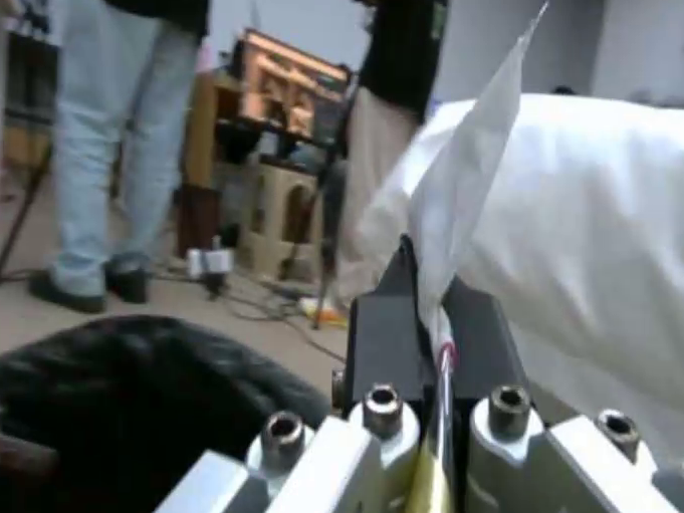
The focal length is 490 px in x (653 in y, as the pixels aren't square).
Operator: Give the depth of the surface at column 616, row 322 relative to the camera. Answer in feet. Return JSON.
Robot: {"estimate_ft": 1.1}
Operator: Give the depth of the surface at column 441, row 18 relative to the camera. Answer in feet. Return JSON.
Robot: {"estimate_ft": 5.8}
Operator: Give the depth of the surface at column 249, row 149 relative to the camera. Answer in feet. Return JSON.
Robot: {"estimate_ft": 8.9}
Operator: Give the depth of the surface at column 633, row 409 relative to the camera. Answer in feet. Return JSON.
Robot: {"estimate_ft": 1.1}
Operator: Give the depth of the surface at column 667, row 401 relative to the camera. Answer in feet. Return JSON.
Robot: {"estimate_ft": 1.0}
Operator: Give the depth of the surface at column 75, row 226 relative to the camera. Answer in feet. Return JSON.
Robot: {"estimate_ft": 4.9}
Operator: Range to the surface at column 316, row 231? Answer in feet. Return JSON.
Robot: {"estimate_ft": 7.7}
